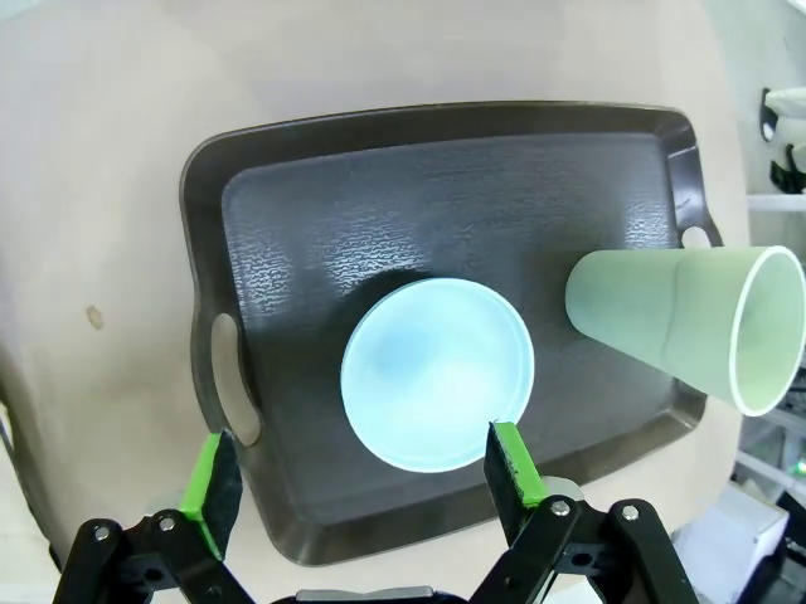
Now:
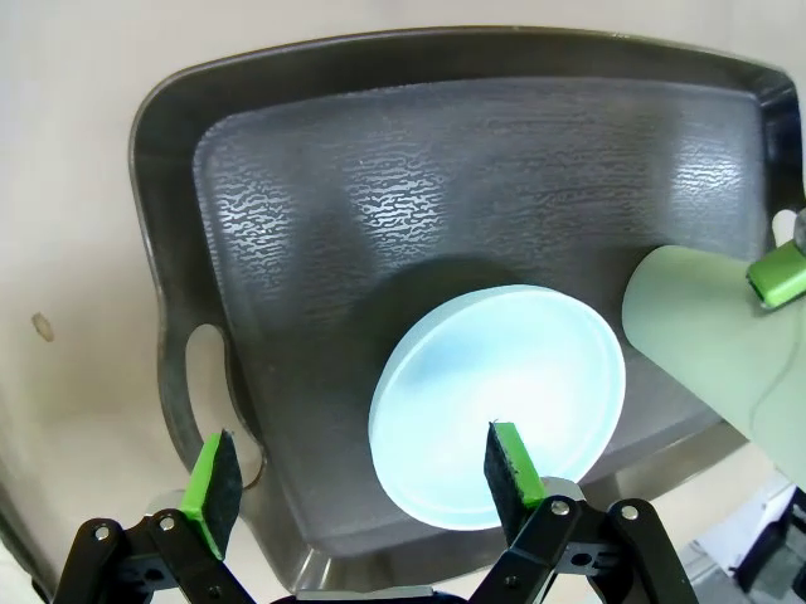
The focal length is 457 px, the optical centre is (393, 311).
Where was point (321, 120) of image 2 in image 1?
[310, 172]
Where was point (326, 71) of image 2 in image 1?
[313, 138]
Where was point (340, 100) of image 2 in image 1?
[323, 159]
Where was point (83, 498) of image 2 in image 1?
[109, 467]
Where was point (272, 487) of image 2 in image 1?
[268, 452]
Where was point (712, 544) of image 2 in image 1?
[708, 582]
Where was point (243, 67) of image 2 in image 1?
[258, 135]
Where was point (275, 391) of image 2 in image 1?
[273, 370]
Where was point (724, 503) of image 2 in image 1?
[683, 503]
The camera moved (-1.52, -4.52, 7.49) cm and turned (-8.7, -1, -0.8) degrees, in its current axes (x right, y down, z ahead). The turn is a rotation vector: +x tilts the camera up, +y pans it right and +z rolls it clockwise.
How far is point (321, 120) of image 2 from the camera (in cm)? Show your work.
Match in image 1: (310, 172)
Lens distortion: too large to triangulate
Estimated depth ≈ 17.8 cm
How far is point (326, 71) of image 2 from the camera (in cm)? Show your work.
Match in image 1: (313, 138)
Lens distortion: too large to triangulate
Estimated depth ≈ 16.0 cm
